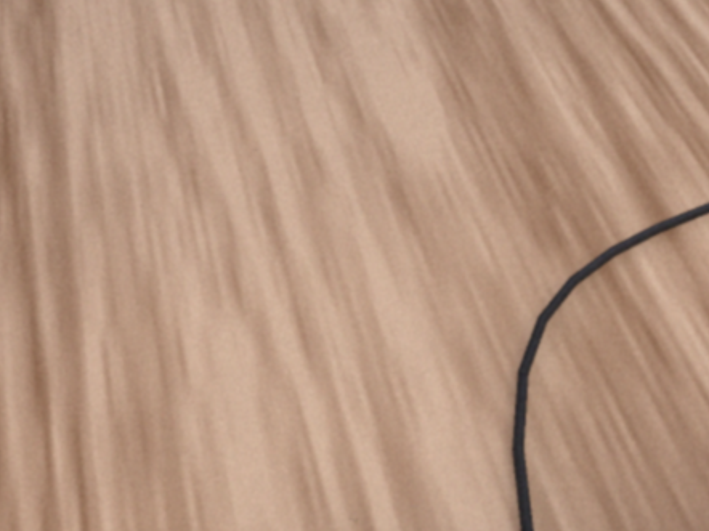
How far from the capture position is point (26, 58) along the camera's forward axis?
2.127 ft

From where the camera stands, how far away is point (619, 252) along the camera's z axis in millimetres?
512

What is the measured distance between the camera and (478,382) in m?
0.470

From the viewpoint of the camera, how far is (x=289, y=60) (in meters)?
0.631

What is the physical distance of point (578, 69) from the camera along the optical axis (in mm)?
609

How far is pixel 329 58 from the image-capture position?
2.067 ft

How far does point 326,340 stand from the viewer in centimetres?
49.1

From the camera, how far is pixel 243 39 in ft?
2.124
